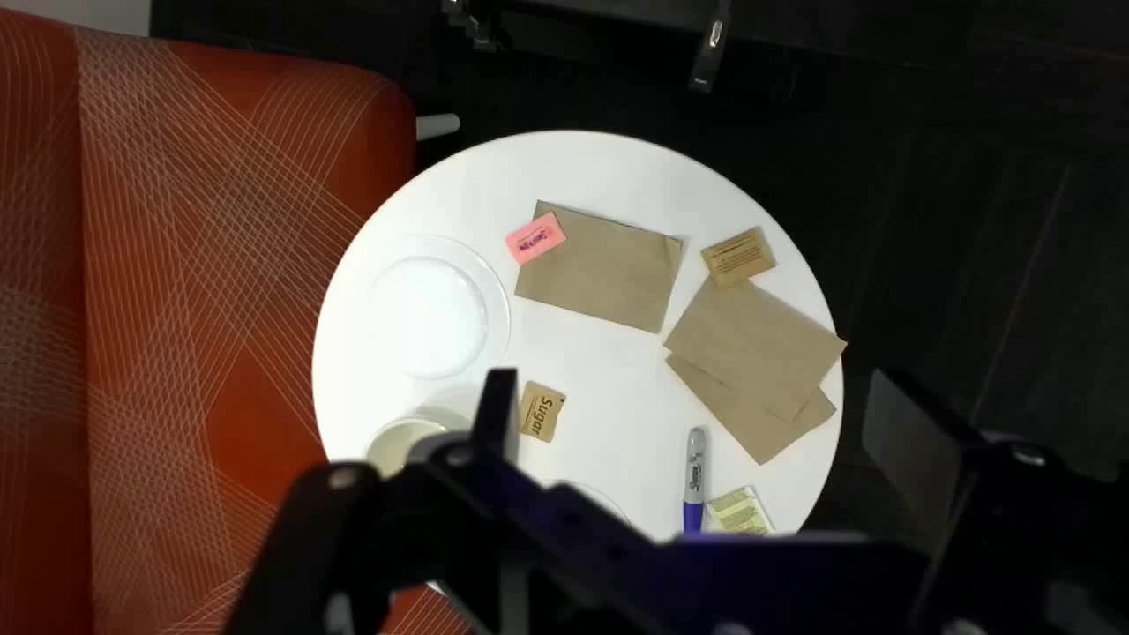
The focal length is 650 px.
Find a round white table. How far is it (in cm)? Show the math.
Location: (609, 380)
Edges: (338, 264), (842, 385)
Size in pixels = sqrt((842 - 338)^2 + (385 - 264)^2) = 518 px
Real size ≈ 57.1 cm
Distance = focal length * real size / size in pixels = 650 * 57.1 / 518 = 71.7 cm
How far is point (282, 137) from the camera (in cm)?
94.6
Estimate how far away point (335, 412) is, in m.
0.75
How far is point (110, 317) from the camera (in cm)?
101.2
